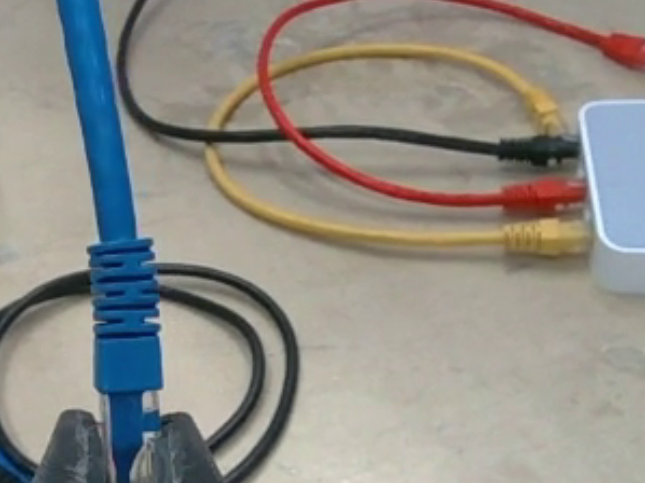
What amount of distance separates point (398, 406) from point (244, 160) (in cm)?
17.5

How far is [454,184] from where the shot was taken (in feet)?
1.499

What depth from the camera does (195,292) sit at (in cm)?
40.9

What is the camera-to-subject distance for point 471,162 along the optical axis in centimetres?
46.7

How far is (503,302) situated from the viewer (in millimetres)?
395

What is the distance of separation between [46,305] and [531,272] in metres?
0.208

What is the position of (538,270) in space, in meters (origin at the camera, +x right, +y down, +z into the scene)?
(0.086, 0.013, 0.409)

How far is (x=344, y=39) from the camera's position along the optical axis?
1.862ft

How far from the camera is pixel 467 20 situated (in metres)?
0.572

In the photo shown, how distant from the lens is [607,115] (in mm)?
450

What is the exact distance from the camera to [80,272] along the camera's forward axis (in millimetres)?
410

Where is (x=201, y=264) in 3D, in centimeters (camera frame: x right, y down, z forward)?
(-5.6, 1.0, 42.3)

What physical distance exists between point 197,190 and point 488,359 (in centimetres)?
16.9

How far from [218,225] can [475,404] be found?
0.152m

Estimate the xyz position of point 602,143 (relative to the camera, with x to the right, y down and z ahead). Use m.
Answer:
(0.116, -0.040, 0.435)

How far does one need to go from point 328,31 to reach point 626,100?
0.171 metres

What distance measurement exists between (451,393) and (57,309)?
0.173 meters

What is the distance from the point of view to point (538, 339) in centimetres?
37.9
